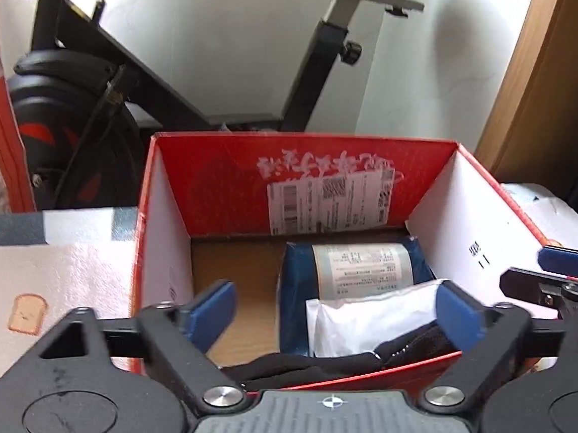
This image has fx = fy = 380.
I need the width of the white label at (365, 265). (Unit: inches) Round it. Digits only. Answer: 2
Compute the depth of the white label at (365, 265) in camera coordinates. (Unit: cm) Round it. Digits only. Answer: 33
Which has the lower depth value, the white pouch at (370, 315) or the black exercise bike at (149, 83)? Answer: white pouch
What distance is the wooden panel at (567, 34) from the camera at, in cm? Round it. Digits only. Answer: 51
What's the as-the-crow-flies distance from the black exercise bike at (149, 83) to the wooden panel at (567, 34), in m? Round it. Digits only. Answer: 0.79
